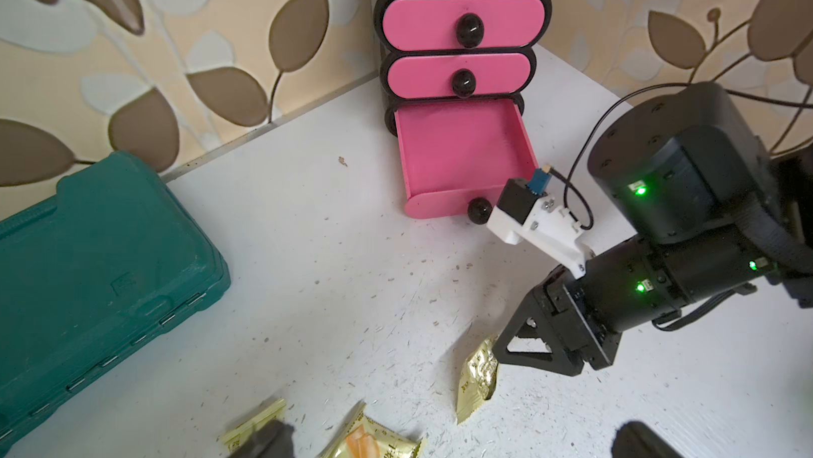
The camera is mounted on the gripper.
Question: Is the statement 'the creased packet at (366, 448) is to the right of the gripper, as the camera sees it' true or false?
Answer: false

Question: For someone being photographed and looking back at this camera, is the green tool case at (99, 268) on their right or left?
Answer: right

